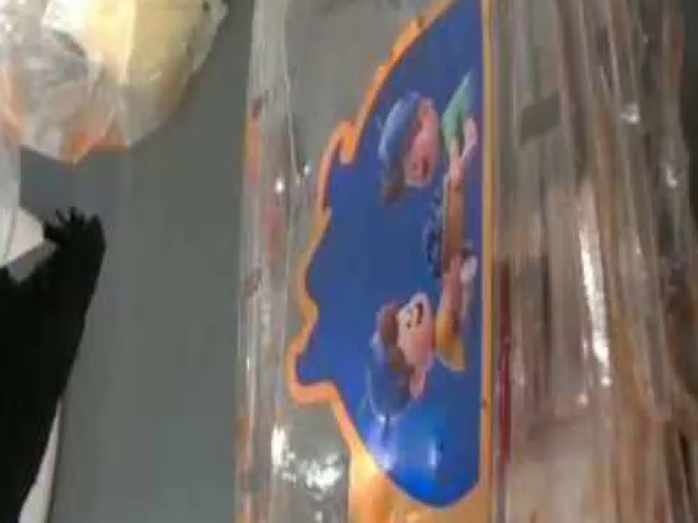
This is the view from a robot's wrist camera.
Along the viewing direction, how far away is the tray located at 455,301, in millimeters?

The camera is 136 millimeters from the tray located at 455,301.

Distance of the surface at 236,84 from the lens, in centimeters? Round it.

Approximately 25 centimeters.

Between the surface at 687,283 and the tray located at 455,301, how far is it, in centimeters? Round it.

Close to 4 centimeters.

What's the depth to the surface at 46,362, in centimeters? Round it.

The camera is 11 centimeters from the surface at 46,362.

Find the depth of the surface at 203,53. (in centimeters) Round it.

The surface at 203,53 sits about 27 centimeters away.

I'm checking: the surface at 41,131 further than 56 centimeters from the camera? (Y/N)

N

